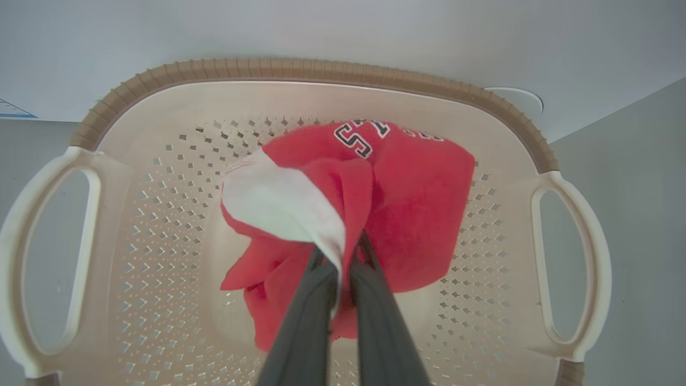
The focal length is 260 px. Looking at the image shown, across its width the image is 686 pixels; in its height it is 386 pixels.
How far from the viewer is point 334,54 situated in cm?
19.1

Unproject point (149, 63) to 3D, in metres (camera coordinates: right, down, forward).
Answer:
(-0.148, -0.111, 0.192)

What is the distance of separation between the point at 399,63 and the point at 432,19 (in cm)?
4.3

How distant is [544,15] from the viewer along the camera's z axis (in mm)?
154

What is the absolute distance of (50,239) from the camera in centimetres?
25.4

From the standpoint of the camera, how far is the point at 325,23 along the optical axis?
16.8cm

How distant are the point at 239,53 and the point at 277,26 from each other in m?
0.04

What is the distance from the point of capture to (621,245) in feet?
1.27

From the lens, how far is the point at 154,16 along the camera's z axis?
0.16 metres

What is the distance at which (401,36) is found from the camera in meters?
0.18

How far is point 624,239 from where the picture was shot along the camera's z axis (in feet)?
1.27

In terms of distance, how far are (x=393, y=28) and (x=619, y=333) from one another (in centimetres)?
51.4

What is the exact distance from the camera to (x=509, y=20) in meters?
0.16

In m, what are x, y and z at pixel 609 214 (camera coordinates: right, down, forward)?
(0.412, 0.009, 0.387)

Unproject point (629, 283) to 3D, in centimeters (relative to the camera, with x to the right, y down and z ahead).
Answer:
(44.0, 11.5, 37.8)
